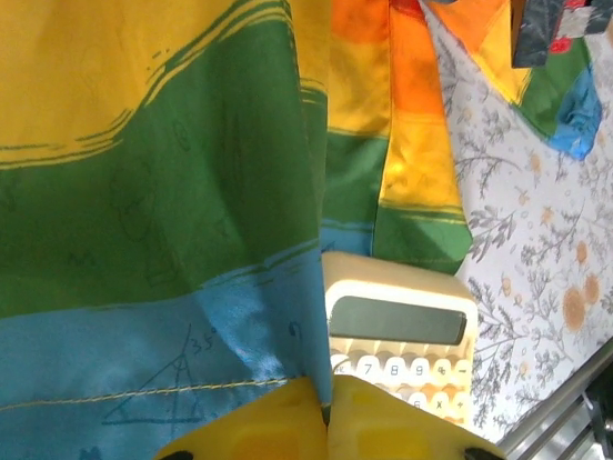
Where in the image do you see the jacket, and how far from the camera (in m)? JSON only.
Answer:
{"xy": [130, 197], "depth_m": 0.166}

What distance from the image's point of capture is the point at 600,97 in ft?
1.474

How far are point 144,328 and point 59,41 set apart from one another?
0.367ft

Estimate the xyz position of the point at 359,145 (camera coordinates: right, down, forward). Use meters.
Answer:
(0.030, -0.047, 0.243)

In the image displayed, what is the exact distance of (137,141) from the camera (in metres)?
0.165

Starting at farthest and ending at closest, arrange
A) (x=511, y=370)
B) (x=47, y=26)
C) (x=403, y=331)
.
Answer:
(x=511, y=370) → (x=403, y=331) → (x=47, y=26)

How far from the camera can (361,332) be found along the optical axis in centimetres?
22.2

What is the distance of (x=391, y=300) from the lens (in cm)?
22.8

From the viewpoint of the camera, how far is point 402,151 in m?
0.255

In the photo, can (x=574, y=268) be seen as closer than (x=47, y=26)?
No

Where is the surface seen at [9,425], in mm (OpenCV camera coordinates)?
(-100, 66, 146)

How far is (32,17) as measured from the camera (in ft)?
0.532

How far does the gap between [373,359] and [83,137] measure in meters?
0.164

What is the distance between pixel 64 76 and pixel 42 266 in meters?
0.071

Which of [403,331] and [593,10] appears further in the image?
[403,331]

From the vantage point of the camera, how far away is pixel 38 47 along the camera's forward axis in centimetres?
16.3

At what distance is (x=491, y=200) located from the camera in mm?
326

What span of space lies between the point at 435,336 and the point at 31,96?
22.7cm
